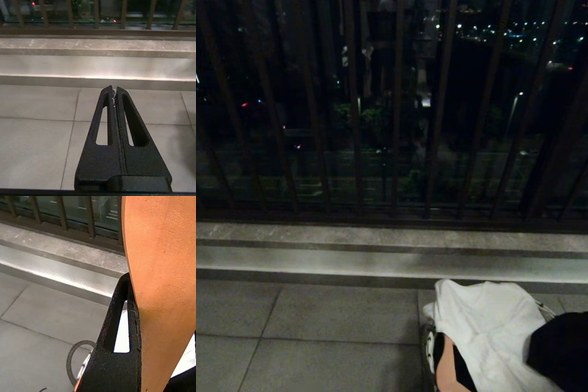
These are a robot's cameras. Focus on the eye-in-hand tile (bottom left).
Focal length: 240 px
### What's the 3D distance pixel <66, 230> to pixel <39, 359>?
54.4cm

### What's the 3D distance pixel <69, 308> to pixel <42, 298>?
15.4cm

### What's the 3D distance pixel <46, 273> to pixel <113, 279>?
36.2cm

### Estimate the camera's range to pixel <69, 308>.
120.7cm

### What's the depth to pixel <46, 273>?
123.8cm

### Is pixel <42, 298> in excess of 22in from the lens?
yes

